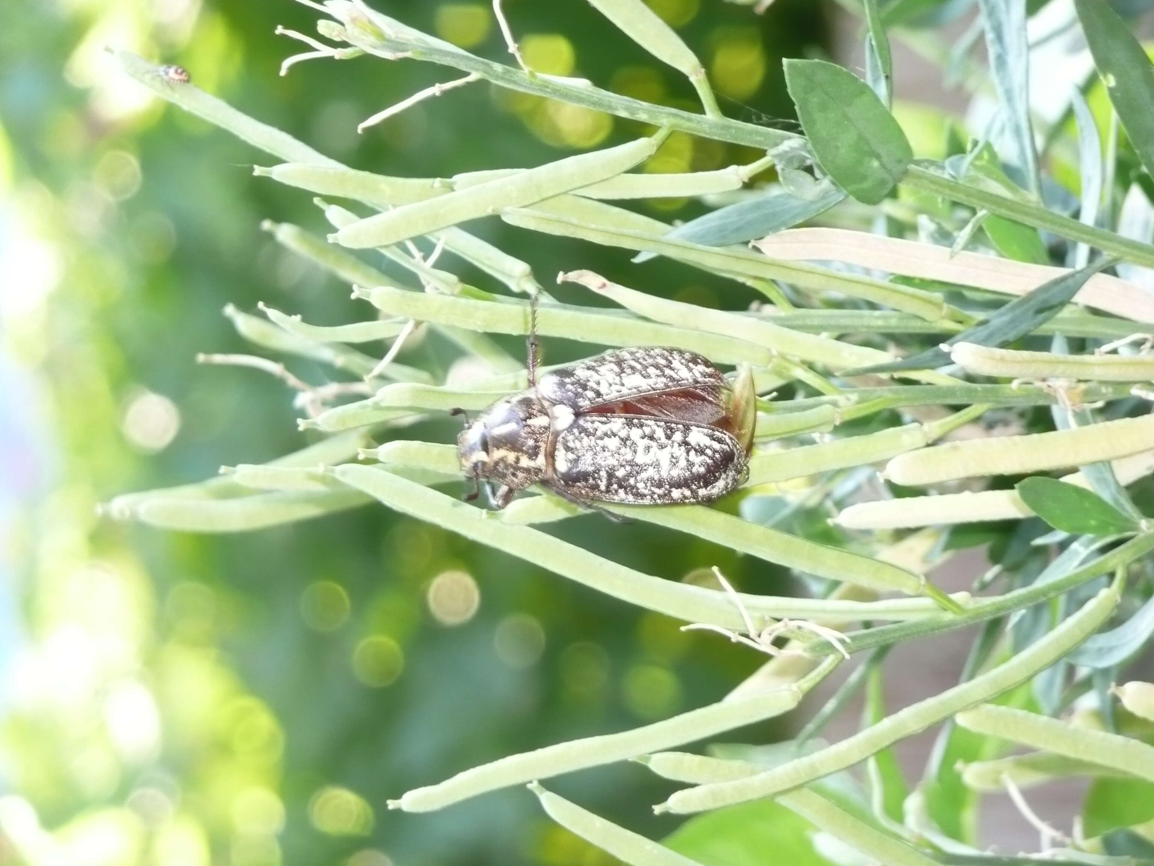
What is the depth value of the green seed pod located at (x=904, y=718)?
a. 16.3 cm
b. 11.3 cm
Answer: a
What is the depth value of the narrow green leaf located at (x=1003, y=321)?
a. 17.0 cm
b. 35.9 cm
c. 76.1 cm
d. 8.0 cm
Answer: a
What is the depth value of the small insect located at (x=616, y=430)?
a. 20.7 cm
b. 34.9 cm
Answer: a
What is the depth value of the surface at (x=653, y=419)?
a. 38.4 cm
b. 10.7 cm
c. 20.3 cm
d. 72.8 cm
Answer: c
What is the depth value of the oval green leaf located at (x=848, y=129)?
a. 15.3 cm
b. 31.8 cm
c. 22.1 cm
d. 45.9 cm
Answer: a
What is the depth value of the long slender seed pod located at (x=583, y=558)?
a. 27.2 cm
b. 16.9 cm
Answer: b
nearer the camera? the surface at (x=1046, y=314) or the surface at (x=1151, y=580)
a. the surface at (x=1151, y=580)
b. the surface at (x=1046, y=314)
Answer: b
